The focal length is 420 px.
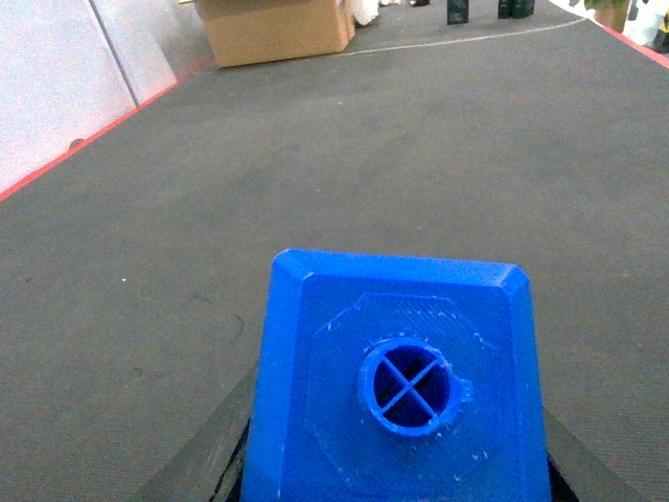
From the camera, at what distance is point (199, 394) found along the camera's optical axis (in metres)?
0.355

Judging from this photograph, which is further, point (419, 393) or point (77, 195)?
point (77, 195)

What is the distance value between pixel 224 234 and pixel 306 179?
168mm

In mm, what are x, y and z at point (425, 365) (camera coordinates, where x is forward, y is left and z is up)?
(66, -13, -16)

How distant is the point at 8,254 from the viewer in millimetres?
616

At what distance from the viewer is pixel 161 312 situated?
1.475ft

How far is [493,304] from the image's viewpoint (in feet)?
0.218

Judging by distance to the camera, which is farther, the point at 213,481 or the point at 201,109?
the point at 201,109

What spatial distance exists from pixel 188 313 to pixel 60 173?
0.650m

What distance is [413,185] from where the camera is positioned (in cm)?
58.8

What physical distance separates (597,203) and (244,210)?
0.455m

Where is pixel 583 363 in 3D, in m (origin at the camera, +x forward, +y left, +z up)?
(0.321, -0.184, -0.078)

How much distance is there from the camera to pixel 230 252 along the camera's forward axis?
520 mm

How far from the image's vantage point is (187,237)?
56.7 centimetres

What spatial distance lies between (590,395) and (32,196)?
93.2cm

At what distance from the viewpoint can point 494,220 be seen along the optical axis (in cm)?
49.2

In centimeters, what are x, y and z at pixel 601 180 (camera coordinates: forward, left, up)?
(52.5, -32.5, 10.3)

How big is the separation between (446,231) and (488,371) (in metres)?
0.438

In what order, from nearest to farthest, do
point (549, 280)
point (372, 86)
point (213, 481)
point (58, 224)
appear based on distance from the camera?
point (213, 481) → point (549, 280) → point (58, 224) → point (372, 86)

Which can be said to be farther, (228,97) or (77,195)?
(228,97)

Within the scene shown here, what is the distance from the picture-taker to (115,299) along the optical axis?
1.580ft

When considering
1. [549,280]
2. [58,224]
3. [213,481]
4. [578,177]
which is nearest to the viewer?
[213,481]

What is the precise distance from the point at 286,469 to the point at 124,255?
1.881 ft
